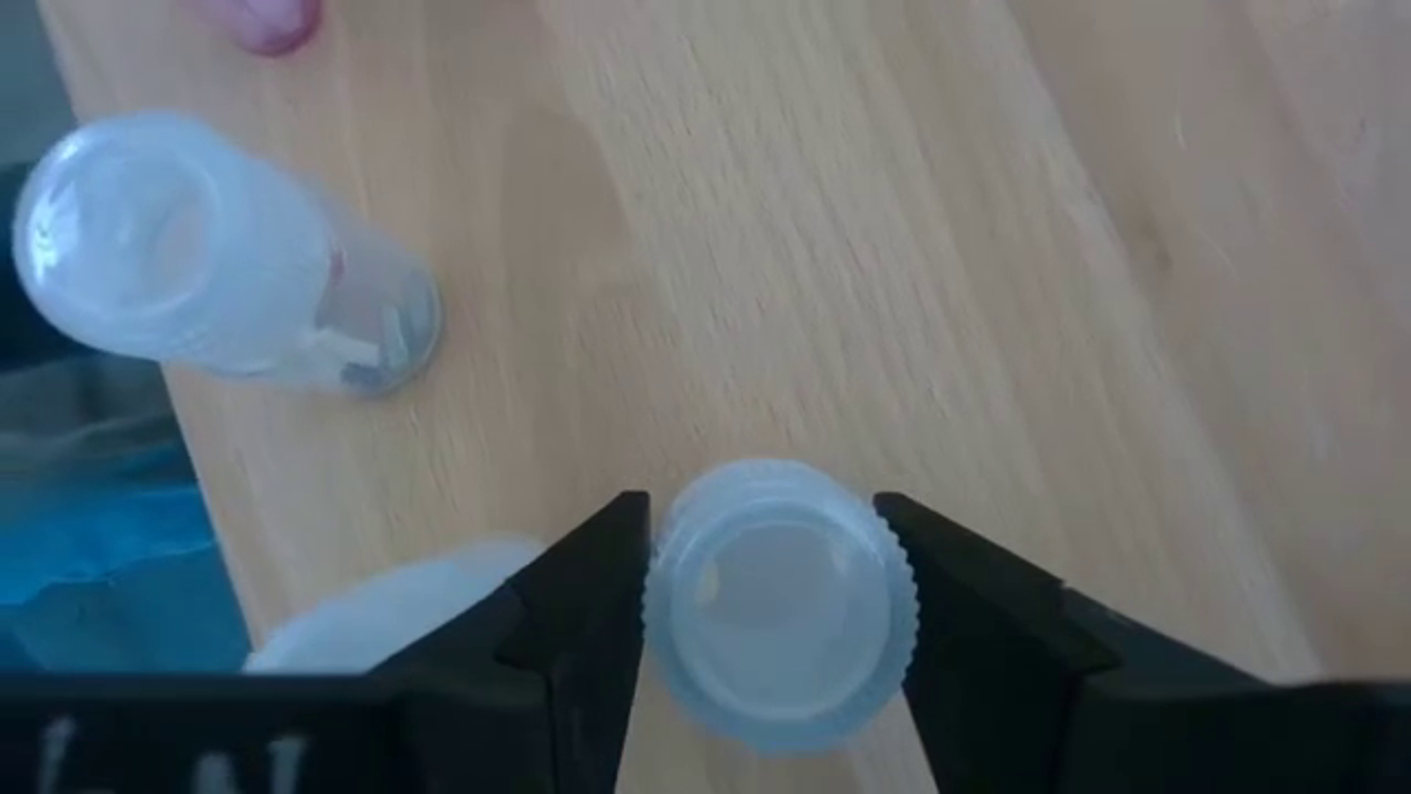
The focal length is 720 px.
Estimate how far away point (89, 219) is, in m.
0.089
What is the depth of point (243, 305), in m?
0.094
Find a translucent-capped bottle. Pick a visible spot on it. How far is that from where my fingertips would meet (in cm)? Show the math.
Where the fingertips would meet: pixel (772, 516), depth ≈ 10.9 cm
Translucent-capped bottle: pixel (777, 601), depth ≈ 8.2 cm
Ahead = object depth − fingertip depth = 8.2 − 10.9 = -2.7 cm
Right of the fingertips ≈ -0.2 cm
Down from the fingertips ≈ 0.5 cm
Straight-line distance = √(ahead² + right² + down²) = √((-2.7)² + (-0.2)² + 0.5²) = 2.8 cm
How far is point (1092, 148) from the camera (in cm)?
19.2
